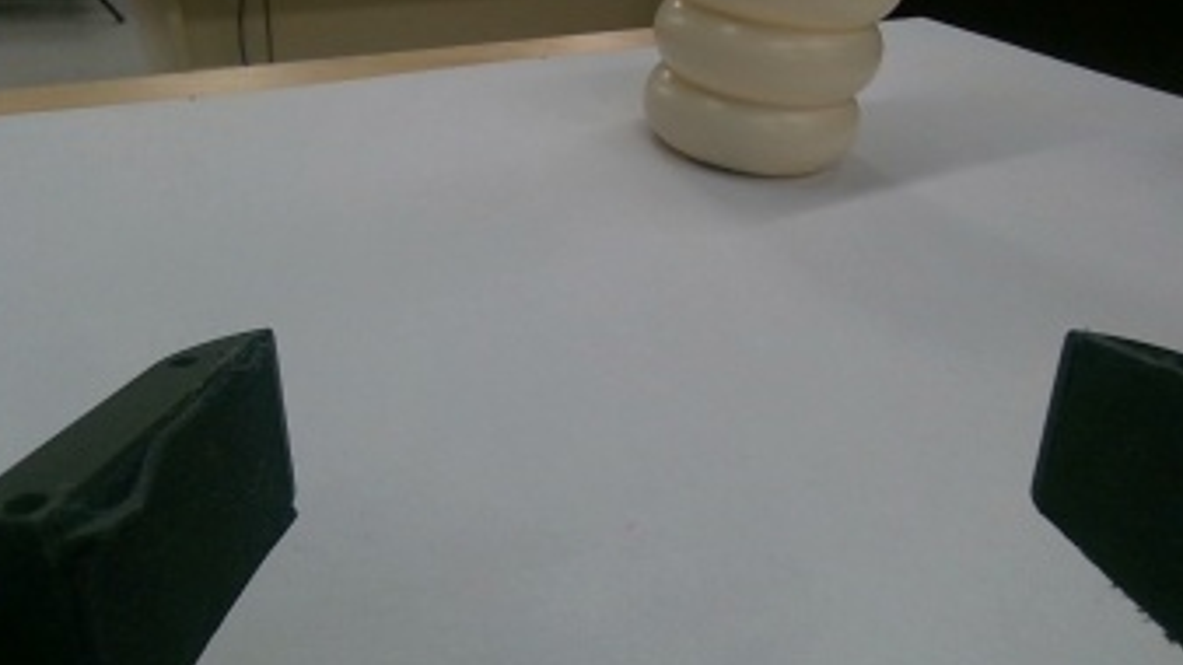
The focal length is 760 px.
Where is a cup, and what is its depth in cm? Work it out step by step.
Pixel: (768, 57)
Edge pixels: (654, 25), (879, 58)
Span in the image = sqrt((879 - 654)^2 + (58 - 25)^2) = 227 px
True span: about 10.0 cm
Depth = focal length * true span / span in the image = 760 * 10.0 / 227 = 33.5 cm
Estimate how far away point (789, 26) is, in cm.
31.4
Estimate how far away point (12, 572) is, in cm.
5.7
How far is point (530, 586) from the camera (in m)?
0.165
